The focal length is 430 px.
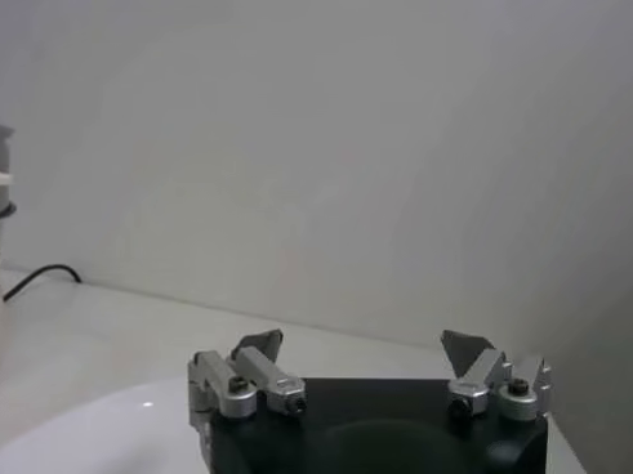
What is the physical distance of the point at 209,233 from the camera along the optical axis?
2.083 feet

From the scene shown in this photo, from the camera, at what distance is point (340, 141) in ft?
1.898

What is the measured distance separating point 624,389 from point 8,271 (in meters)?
0.934

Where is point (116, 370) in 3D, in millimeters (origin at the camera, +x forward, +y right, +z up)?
(426, -194, -130)

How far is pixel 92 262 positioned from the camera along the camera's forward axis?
26.61 inches

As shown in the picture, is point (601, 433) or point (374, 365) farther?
point (601, 433)

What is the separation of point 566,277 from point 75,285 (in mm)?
712

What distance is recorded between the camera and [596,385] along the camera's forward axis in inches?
23.30

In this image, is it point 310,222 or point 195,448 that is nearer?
point 195,448

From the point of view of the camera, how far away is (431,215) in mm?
578

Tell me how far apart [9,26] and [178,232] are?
1.213ft

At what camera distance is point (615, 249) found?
0.550m

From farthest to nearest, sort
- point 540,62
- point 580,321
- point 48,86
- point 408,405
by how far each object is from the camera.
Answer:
1. point 48,86
2. point 580,321
3. point 540,62
4. point 408,405

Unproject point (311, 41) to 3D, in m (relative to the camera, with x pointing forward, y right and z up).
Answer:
(0.562, -0.006, 0.255)

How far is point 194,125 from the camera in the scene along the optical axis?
61.0cm

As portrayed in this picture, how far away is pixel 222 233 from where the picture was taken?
0.632 metres

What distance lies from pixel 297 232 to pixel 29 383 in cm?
34.5

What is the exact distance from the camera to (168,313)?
1.985 ft

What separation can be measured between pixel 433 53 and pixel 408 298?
1.083 feet

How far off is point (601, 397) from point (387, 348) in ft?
1.089

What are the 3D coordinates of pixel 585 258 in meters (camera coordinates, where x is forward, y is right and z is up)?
(0.558, 0.368, -0.029)

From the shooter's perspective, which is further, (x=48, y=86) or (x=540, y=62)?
(x=48, y=86)

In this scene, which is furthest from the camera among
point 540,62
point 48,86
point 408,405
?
point 48,86
